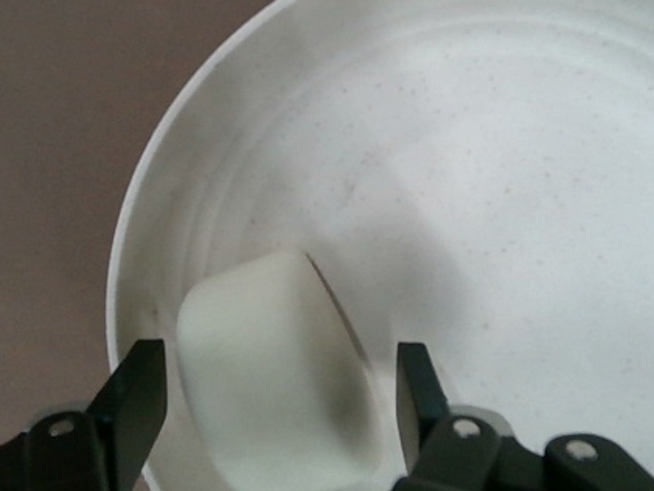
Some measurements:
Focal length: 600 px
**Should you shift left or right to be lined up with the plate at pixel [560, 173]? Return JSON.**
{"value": "right"}

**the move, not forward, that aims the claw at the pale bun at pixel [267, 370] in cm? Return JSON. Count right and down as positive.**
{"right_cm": -0.1, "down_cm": -1.7}

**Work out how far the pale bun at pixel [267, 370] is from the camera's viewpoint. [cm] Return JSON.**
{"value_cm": 13.9}

